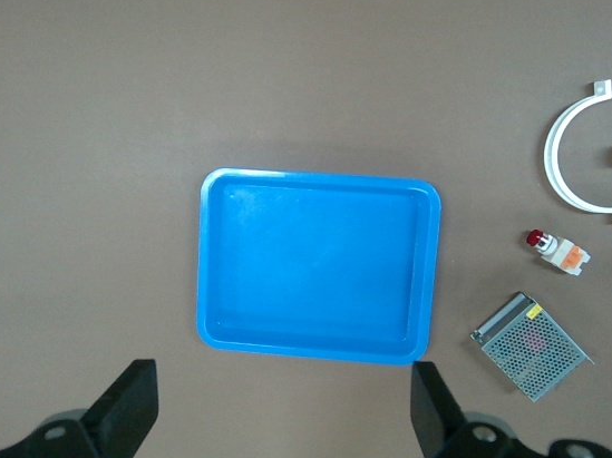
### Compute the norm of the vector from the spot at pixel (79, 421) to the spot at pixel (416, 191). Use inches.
About 21.1 inches, straight-line.

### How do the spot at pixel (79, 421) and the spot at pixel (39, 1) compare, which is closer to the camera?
The spot at pixel (79, 421) is nearer.

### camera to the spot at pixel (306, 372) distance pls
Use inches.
It's 26.1 inches away.

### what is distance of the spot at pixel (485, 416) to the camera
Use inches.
25.5 inches, roughly.

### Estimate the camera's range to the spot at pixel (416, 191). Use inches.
Roughly 23.4 inches.

